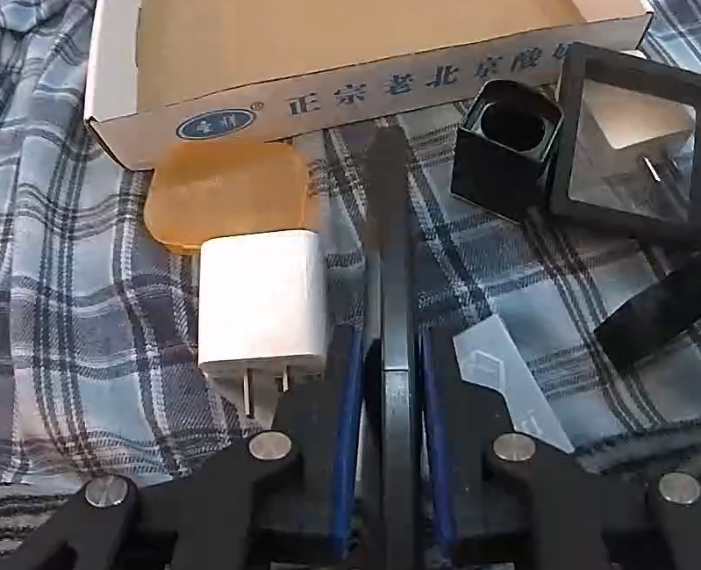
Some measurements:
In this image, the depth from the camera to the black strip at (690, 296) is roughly 14.7 centimetres.
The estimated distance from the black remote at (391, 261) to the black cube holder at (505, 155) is 6.4 centimetres.
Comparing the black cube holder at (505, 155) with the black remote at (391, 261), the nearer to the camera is the black remote.
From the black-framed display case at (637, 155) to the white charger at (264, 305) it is 15.2 centimetres.
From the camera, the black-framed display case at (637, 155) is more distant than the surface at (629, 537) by 12.3 centimetres.
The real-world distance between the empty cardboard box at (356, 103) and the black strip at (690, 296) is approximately 14.1 centimetres.
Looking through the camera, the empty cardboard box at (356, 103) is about 20.1 centimetres away.
